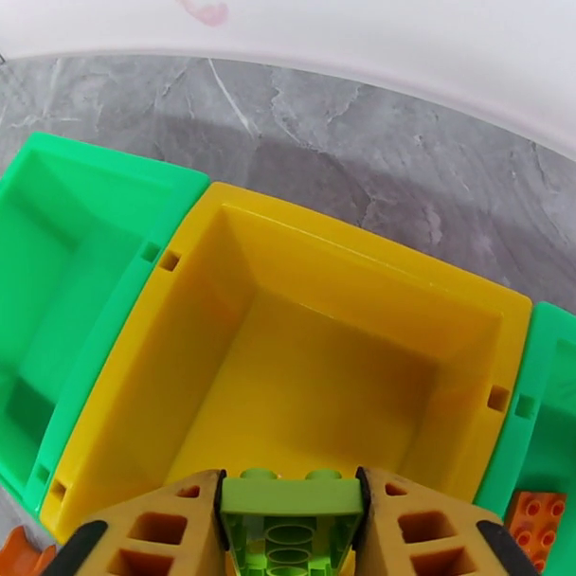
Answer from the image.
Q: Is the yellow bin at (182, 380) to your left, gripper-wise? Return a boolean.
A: True
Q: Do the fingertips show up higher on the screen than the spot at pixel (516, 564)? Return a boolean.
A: True
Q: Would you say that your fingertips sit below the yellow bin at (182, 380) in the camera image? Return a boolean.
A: True
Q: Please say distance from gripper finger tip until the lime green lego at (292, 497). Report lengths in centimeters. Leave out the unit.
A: 0.7
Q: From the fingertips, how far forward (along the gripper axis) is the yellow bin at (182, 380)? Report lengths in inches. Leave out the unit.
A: 2.5
